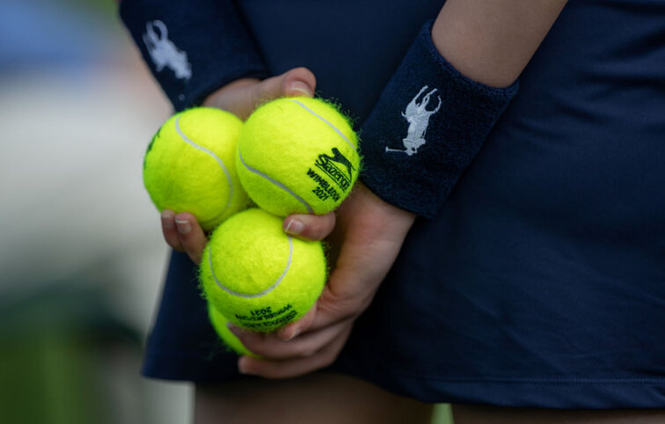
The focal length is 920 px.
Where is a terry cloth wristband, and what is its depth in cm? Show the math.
Location: (426, 128)
Edges: (392, 204), (454, 69)
Size in the image = √((454 - 392)² + (204 - 69)²) = 149 px
Physical size ≈ 8.0 cm
Depth = focal length · physical size / size in the image = 920 · 8.0 / 149 = 49.4 cm
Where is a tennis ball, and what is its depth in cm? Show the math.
Location: (260, 272)
Edges: (206, 246), (317, 297)
Size in the image = √((317 - 206)² + (297 - 246)²) = 122 px
Physical size ≈ 6.7 cm
Depth = focal length · physical size / size in the image = 920 · 6.7 / 122 = 50.5 cm
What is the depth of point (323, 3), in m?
0.54
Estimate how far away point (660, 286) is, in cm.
47.2
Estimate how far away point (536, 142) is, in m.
0.49
